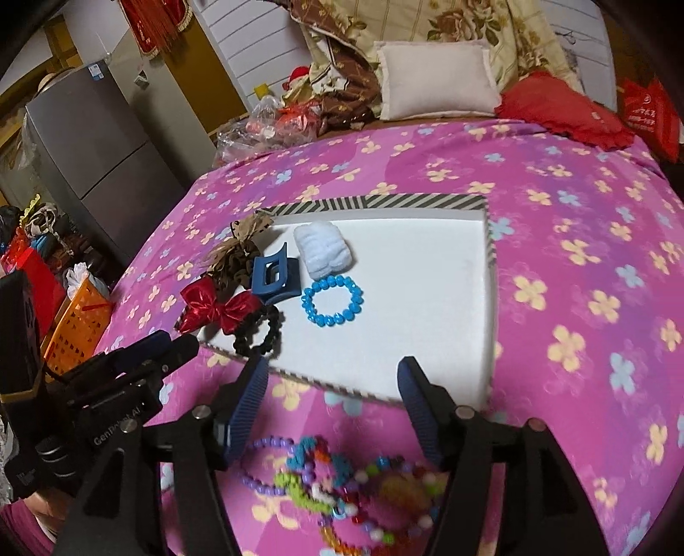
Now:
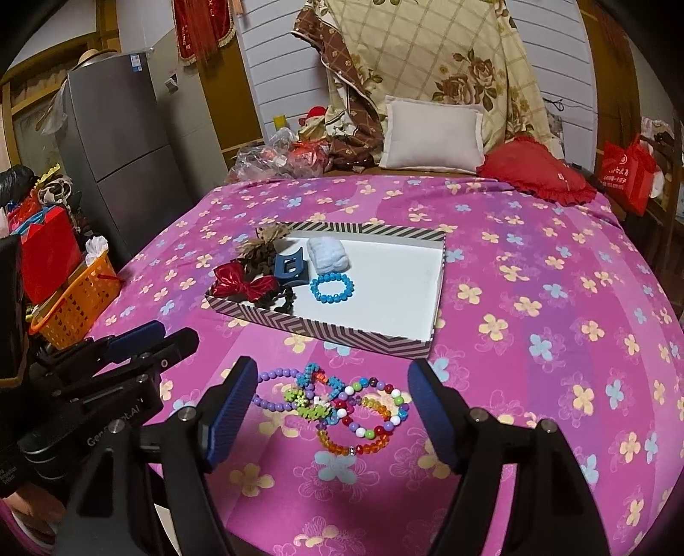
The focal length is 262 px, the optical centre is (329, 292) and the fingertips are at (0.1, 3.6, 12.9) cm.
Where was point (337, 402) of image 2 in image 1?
[345, 493]
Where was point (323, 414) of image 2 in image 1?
[326, 511]
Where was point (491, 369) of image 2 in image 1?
[565, 422]
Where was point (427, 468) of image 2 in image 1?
out of view
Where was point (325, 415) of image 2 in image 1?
[329, 510]
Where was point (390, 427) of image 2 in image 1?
[418, 532]
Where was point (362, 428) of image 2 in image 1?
[380, 529]
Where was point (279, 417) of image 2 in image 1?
[273, 501]
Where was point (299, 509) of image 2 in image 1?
out of view
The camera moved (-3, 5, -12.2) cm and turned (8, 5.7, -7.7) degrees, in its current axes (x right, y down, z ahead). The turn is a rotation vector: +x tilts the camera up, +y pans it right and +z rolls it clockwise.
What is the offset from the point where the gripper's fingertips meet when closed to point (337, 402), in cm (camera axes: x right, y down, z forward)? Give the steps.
Match in image 1: (345, 493)
Lens distortion: too large to triangulate
Depth by eye: about 24.1 cm
Right of the camera: about 0.8 cm
Down from the camera: about 10.7 cm
Offset = (right, down, depth) - fingertips = (0.8, 10.7, 24.1) - (0.1, 3.6, 12.9) = (0.7, 7.1, 11.2) cm
Would the fingertips close on that exact spot? no
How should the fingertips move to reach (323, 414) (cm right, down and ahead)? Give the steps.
Match in image 1: (326, 511)
Lens distortion: too large to triangulate
Depth by eye: about 23.3 cm
Right of the camera: about -0.6 cm
Down from the camera: about 11.7 cm
Offset = (right, down, depth) - fingertips = (-0.6, 11.7, 23.3) - (0.1, 3.6, 12.9) = (-0.7, 8.1, 10.4) cm
Would the fingertips close on that exact spot? no
